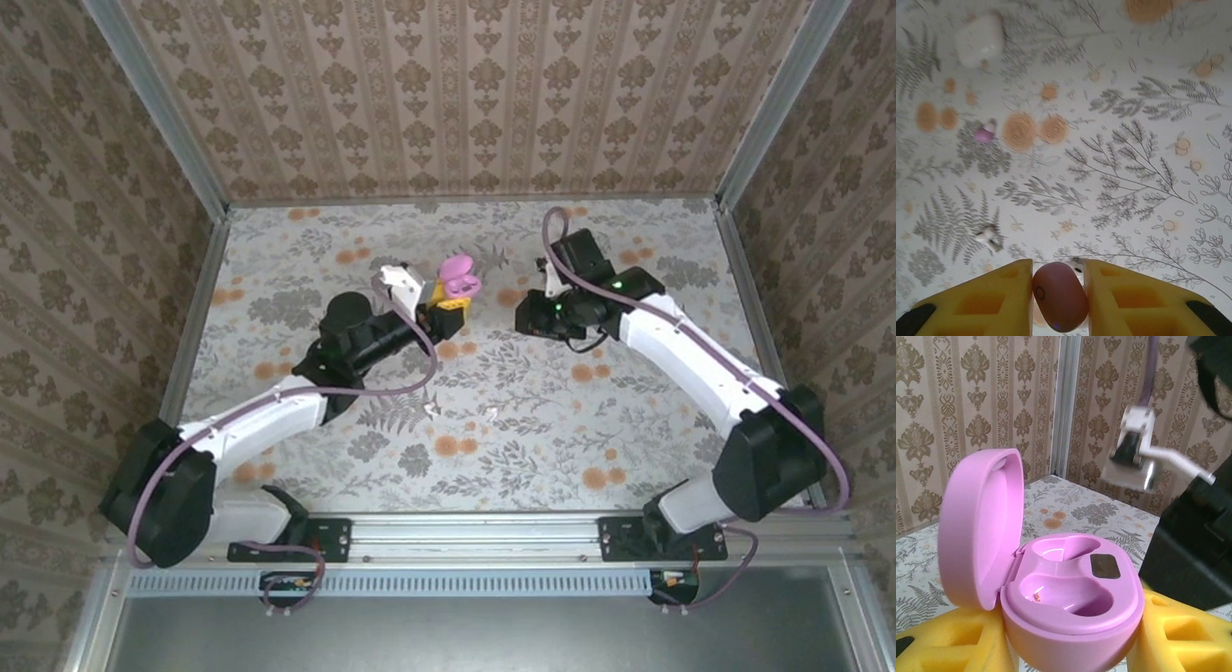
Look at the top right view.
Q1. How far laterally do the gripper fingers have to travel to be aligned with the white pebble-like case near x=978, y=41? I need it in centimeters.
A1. Around 8.0 cm left.

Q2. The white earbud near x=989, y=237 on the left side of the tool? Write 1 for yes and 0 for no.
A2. 1

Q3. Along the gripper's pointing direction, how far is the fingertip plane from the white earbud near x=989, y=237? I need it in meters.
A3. 0.178 m from the fingertips.

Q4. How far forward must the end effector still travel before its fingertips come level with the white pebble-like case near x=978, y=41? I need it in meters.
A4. The white pebble-like case near x=978, y=41: 0.245 m.

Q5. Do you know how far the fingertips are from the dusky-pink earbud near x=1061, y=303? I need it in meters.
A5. Something like 0.011 m.

